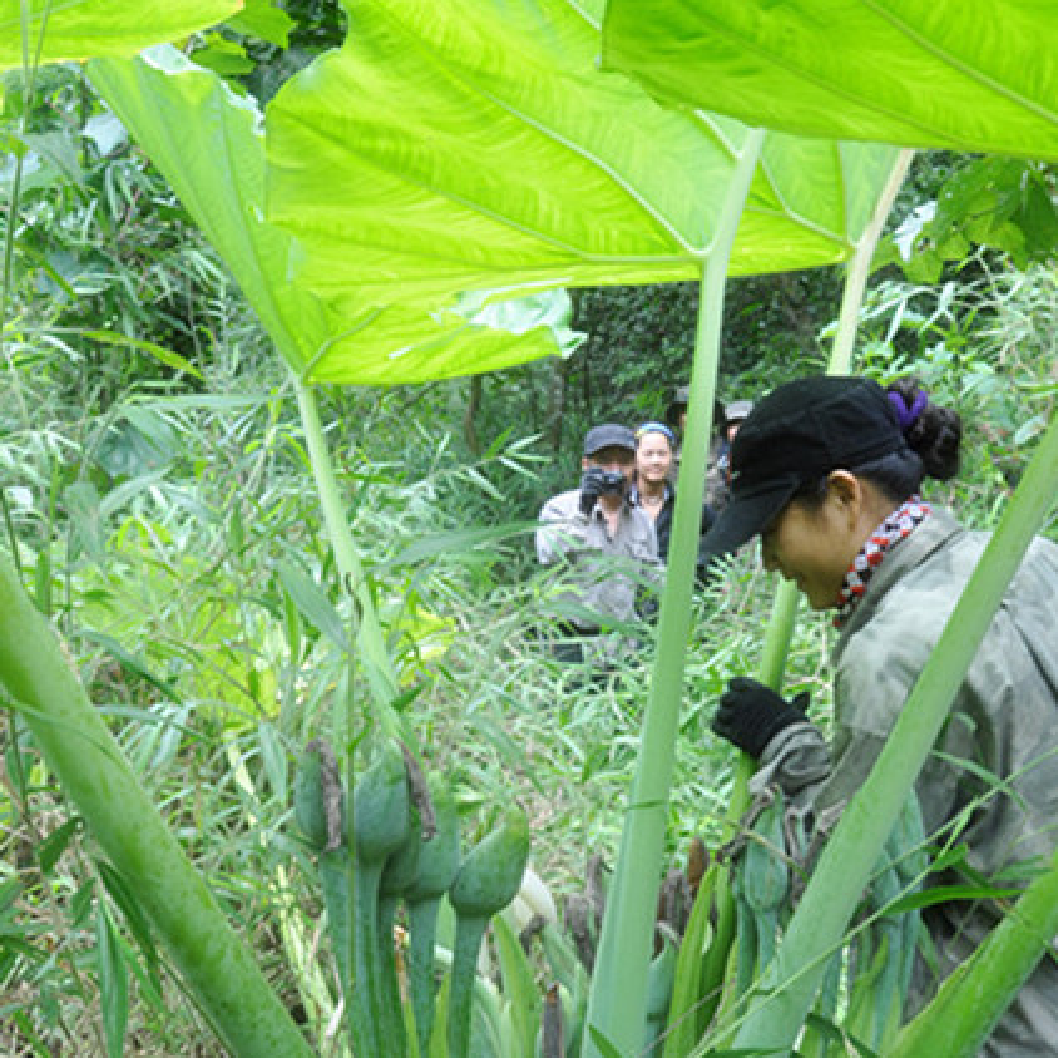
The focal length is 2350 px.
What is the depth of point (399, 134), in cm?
240.0
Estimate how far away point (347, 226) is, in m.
2.48
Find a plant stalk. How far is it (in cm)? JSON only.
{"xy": [668, 695], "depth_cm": 225.5}
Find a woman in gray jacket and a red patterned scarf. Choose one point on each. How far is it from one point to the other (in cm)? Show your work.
Woman in gray jacket: at (994, 818), depth ≈ 239.9 cm
Red patterned scarf: at (876, 555), depth ≈ 256.6 cm
Gap across the image ≈ 29.4 cm
Depth gap = 256.6 - 239.9 = 16.7 cm
Distance = √(gap across the image² + depth gap²) = √(29.4² + 16.7²) = 33.8 cm
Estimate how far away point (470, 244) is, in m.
2.54
